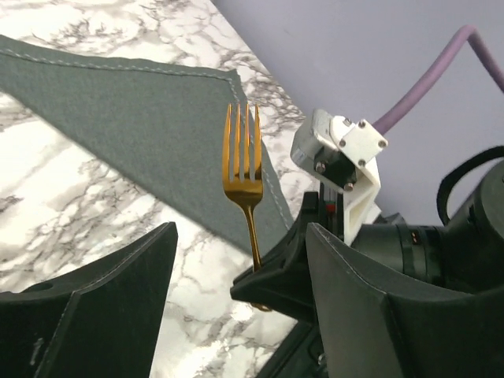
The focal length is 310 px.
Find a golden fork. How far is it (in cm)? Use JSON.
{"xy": [244, 192], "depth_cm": 19.8}
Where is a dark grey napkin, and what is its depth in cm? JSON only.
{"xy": [150, 117], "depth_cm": 51.8}
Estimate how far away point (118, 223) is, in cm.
42.6
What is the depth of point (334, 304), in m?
0.104
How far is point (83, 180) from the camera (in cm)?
42.7
